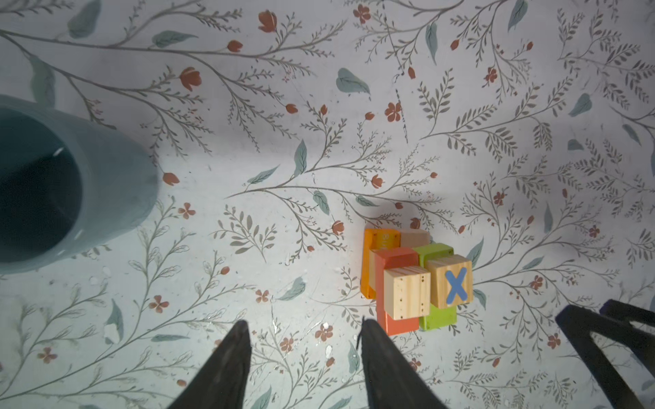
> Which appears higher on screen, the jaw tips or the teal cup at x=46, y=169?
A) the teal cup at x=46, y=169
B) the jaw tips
A)
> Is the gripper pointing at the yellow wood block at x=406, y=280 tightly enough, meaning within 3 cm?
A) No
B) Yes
A)
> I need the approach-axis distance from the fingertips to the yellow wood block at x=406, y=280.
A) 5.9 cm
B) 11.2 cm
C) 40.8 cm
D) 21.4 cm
A)
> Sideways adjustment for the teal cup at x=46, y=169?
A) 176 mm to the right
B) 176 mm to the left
B)
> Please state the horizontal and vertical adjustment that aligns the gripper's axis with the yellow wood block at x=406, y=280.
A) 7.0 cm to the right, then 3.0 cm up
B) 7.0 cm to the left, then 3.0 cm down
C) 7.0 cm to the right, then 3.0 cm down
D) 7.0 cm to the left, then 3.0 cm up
C)
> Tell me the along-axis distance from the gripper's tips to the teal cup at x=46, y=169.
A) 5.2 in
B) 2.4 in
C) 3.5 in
C)
